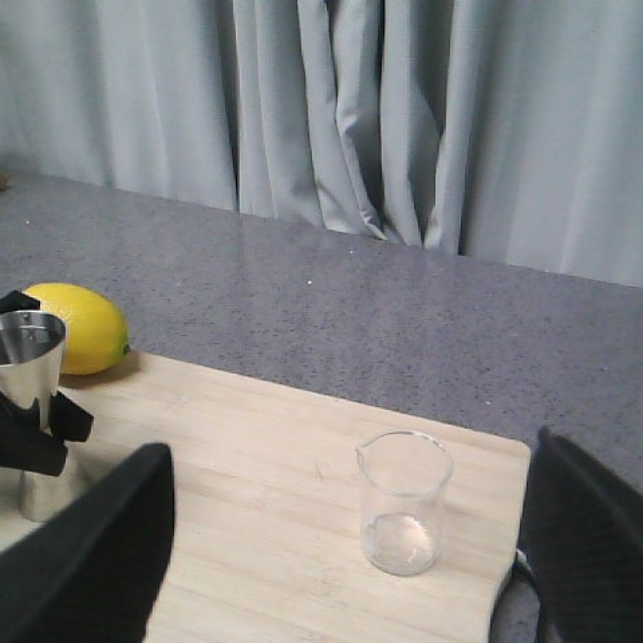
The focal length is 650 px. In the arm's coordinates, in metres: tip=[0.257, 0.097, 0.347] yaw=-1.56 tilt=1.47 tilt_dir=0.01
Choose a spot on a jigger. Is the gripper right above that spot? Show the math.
Jigger: at (18, 347)
Spot straight below the gripper: below the picture
Error right in the picture ~ -0.178 m
Error up in the picture ~ 0.215 m
Picture right, in the arm's axes = (cos(yaw), sin(yaw)) = (cos(-1.56), sin(-1.56)) = (0.011, -1.000)
Picture up, in the arm's axes = (-sin(yaw), cos(yaw)) = (1.000, 0.011)
Move = error right * picture right + error up * picture up = -0.178 * (0.011, -1.000) + 0.215 * (1.000, 0.011) = (0.213, 0.180) m
New position = tip + move = (0.257, 0.097) + (0.213, 0.180) = (0.470, 0.277) m
Length of the move = sqrt(0.213**2 + 0.180**2) = 0.279 m
Lined up (within 0.02 m)? 0.279 >= 0.02, so no
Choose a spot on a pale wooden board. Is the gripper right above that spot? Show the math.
Pale wooden board: at (268, 565)
Spot straight below the gripper: below the picture
Error right in the picture ~ -0.048 m
Error up in the picture ~ 0.161 m
Picture right, in the arm's axes = (cos(yaw), sin(yaw)) = (cos(-1.56), sin(-1.56)) = (0.011, -1.000)
Picture up, in the arm's axes = (-sin(yaw), cos(yaw)) = (1.000, 0.011)
Move = error right * picture right + error up * picture up = -0.048 * (0.011, -1.000) + 0.161 * (1.000, 0.011) = (0.160, 0.050) m
New position = tip + move = (0.257, 0.097) + (0.160, 0.050) = (0.417, 0.147) m
Length of the move = sqrt(0.160**2 + 0.050**2) = 0.168 m
Lined up (within 0.02 m)? 0.168 >= 0.02, so no
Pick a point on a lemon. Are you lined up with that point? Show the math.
Lemon: at (95, 322)
Spot straight below the gripper: below the picture
Error right in the picture ~ -0.181 m
Error up in the picture ~ 0.320 m
Picture right, in the arm's axes = (cos(yaw), sin(yaw)) = (cos(-1.56), sin(-1.56)) = (0.011, -1.000)
Picture up, in the arm's axes = (-sin(yaw), cos(yaw)) = (1.000, 0.011)
Move = error right * picture right + error up * picture up = -0.181 * (0.011, -1.000) + 0.320 * (1.000, 0.011) = (0.318, 0.185) m
New position = tip + move = (0.257, 0.097) + (0.318, 0.185) = (0.575, 0.282) m
Length of the move = sqrt(0.318**2 + 0.185**2) = 0.368 m
Lined up (within 0.02 m)? 0.368 >= 0.02, so no
